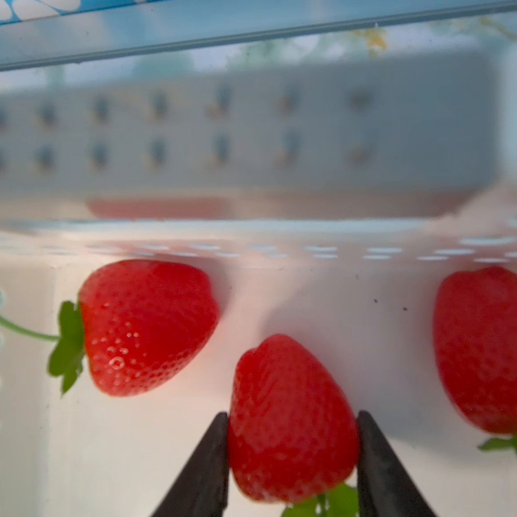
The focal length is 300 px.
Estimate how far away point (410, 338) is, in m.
0.101
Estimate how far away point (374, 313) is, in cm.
10.3
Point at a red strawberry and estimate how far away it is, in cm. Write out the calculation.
Pixel: (291, 421)
Endpoints: (229, 419), (354, 419)
Apparent size = 354 - 229 = 125 px
Real size ≈ 3.6 cm
Distance from the camera = focal length * real size / apparent size = 300 * 3.6 / 125 = 8.6 cm
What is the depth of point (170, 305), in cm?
9.4
